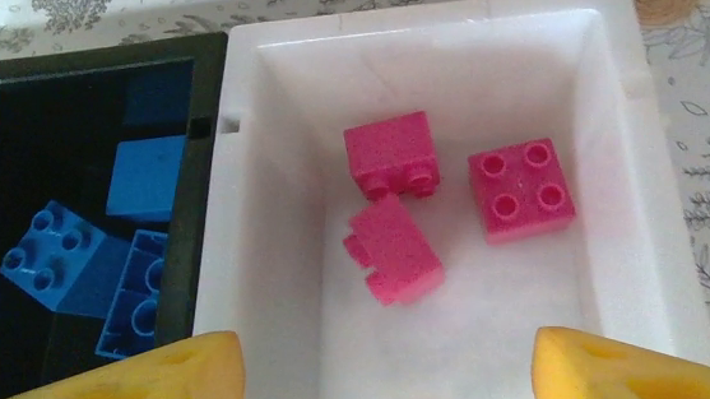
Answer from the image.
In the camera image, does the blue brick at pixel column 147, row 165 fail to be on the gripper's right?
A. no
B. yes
B.
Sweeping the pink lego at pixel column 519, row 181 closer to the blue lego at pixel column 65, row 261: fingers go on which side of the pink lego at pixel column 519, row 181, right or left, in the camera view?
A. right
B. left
A.
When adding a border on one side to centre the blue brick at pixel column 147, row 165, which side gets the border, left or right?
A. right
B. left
B.
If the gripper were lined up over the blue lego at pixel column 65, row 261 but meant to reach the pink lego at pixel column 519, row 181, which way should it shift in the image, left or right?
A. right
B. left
A.
